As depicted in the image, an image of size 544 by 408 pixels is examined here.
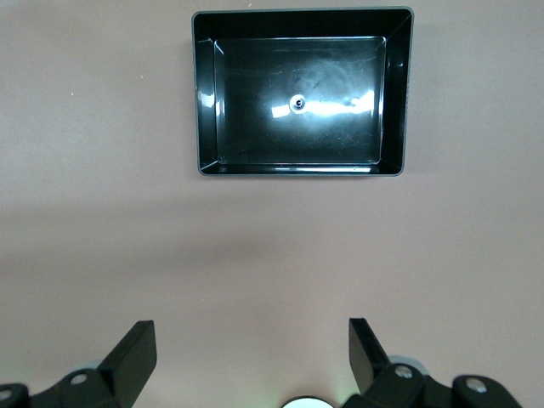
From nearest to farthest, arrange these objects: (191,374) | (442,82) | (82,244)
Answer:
(442,82)
(82,244)
(191,374)

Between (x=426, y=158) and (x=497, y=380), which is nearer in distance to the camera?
(x=426, y=158)

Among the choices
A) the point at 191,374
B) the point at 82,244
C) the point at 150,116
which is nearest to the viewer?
the point at 150,116

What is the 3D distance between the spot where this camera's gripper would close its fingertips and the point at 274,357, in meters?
0.592

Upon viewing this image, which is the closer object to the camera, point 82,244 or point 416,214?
point 416,214

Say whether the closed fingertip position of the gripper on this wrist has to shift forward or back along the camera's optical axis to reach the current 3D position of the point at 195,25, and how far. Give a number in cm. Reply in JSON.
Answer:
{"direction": "forward", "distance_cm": 33.2}

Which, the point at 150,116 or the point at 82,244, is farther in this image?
the point at 82,244

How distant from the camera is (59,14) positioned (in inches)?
22.95

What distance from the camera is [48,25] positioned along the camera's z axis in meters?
0.588

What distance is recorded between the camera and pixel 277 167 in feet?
2.006

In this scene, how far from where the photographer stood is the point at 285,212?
63.0 centimetres

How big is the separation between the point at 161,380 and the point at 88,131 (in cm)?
55.1

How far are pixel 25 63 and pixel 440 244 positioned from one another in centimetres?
84.7

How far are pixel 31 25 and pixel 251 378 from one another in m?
0.811

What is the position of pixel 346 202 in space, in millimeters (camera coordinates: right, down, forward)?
(136, -5, 619)

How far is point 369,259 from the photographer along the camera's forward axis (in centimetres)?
63.8

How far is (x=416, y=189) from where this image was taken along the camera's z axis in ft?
1.984

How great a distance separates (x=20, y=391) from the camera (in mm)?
98

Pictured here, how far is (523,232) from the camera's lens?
0.607 m

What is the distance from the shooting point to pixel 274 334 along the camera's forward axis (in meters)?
0.683

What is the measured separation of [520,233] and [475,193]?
0.385 feet

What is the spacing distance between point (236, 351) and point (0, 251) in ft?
1.774

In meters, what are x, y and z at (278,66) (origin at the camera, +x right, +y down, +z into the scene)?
(0.007, -0.245, 0.578)

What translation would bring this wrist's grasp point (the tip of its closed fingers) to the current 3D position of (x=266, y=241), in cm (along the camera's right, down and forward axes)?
(-0.4, 1.2, 48.0)

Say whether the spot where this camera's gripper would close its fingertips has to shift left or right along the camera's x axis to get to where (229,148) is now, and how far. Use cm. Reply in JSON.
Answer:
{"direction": "left", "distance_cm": 7.3}

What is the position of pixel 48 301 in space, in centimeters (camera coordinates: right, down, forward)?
(-48.6, 20.7, 70.3)

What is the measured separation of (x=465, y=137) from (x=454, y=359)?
17.58 inches
